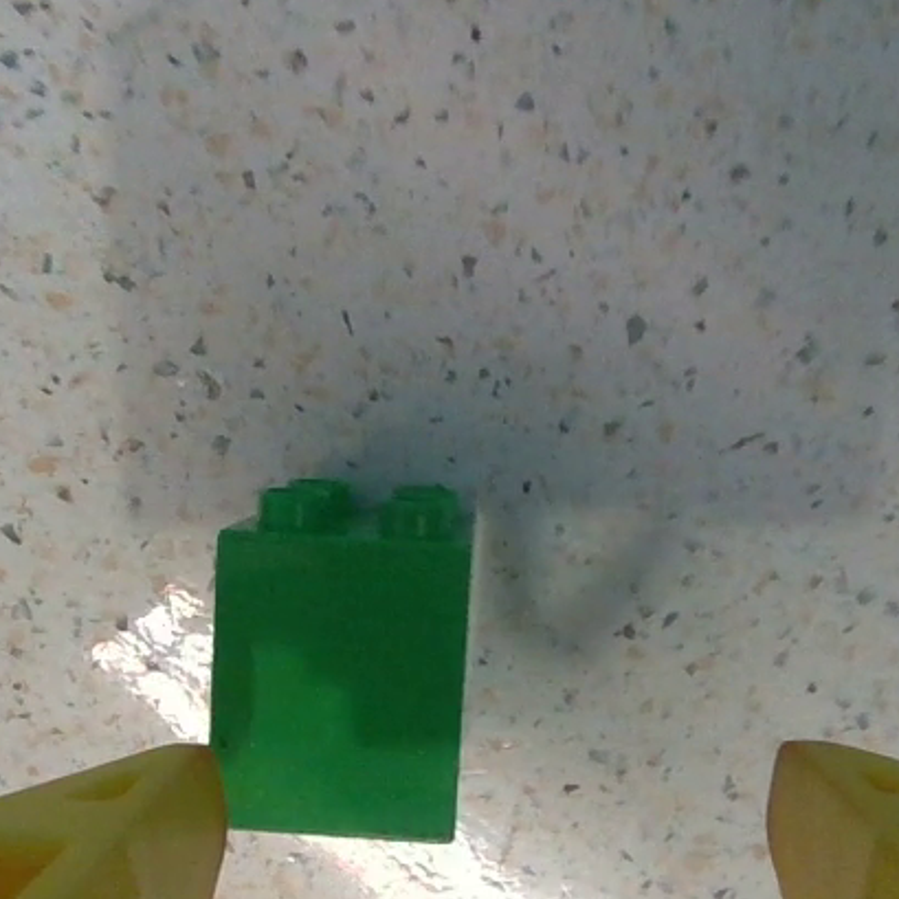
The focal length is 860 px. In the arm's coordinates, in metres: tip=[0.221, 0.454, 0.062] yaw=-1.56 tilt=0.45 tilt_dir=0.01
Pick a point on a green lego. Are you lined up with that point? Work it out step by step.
Green lego: pixel (339, 596)
Where the gripper would land: (493, 681)
Offset right in the image: about -0.020 m
Offset up in the image: about 0.018 m
Image right, in the arm's axes = (cos(yaw), sin(yaw)) = (cos(-1.56), sin(-1.56)) = (0.011, -1.000)
Image up, in the arm's axes = (-sin(yaw), cos(yaw)) = (1.000, 0.011)
Move = offset right * image right + offset up * image up = -0.020 * (0.011, -1.000) + 0.018 * (1.000, 0.011) = (0.018, 0.020) m
Target = tip + move = (0.221, 0.454) + (0.018, 0.020) = (0.239, 0.474) m
Distance to move = sqrt(0.018^2 + 0.020^2) = 0.027 m
Lined up (within 0.02 m)? 0.027 >= 0.02, so no
